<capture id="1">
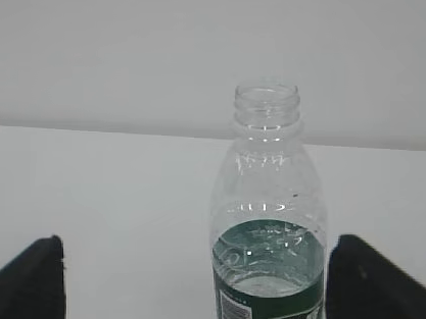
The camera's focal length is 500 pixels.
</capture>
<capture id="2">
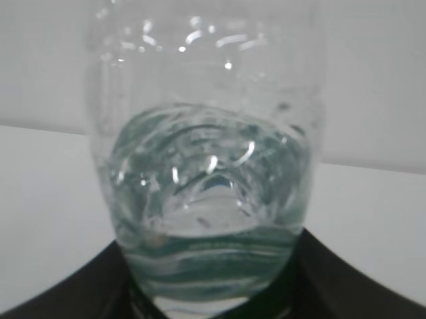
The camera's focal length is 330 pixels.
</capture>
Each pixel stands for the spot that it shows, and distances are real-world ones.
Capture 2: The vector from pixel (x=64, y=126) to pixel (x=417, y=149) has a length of 22.0 inches.
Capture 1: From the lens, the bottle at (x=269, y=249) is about 9.6 inches away.
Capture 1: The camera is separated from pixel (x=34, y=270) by 3.9 inches.
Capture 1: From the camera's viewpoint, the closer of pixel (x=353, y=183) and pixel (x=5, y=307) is pixel (x=5, y=307).
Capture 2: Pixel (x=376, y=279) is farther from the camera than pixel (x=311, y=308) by 9.0 inches.
